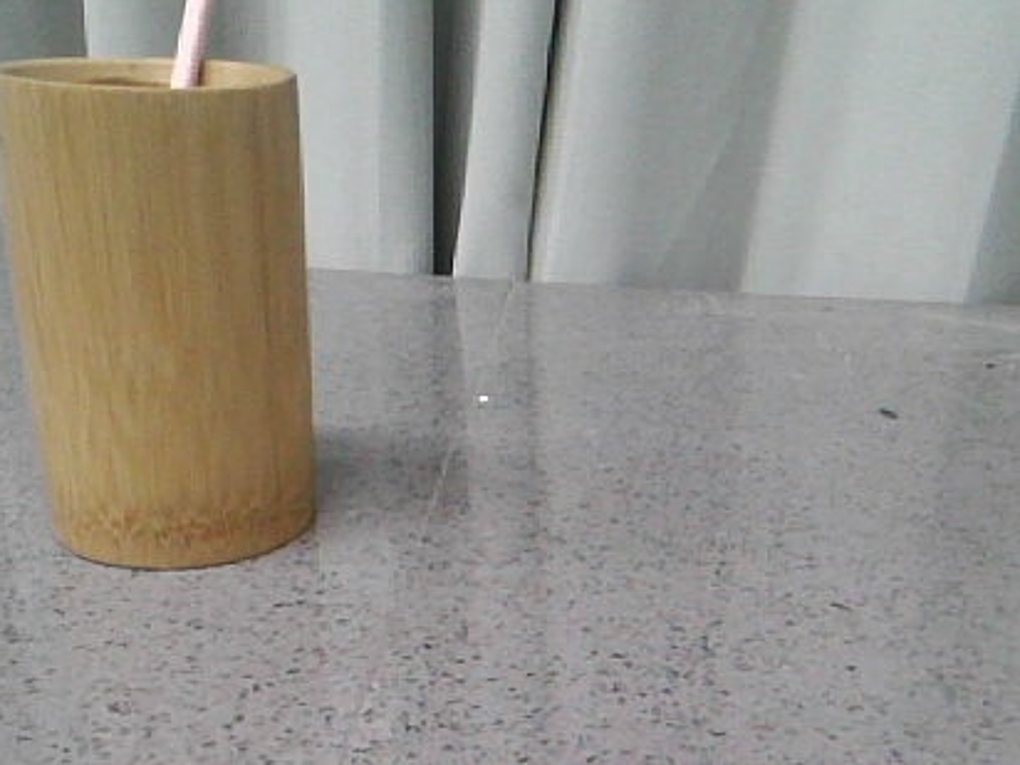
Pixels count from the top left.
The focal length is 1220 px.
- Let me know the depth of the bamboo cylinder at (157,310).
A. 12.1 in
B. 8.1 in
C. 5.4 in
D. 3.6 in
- A
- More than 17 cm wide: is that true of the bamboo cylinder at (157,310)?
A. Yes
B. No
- B
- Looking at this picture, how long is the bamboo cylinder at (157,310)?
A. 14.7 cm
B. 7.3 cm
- A
